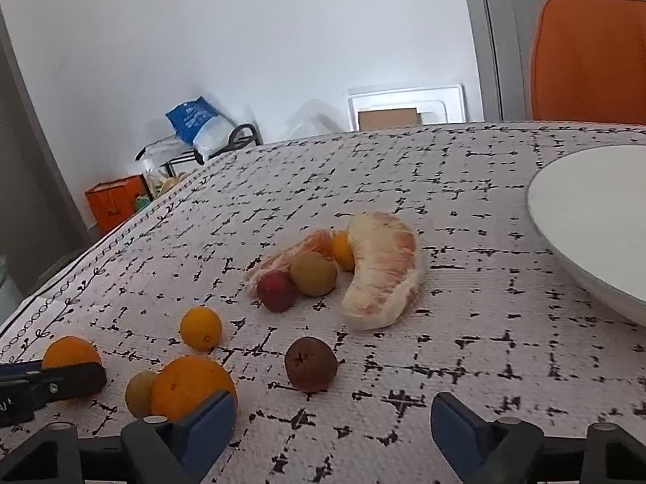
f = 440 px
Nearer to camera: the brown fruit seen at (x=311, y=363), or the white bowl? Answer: The brown fruit
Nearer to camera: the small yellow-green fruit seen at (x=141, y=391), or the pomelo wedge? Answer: The small yellow-green fruit
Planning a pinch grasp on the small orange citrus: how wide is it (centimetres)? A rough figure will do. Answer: 3 cm
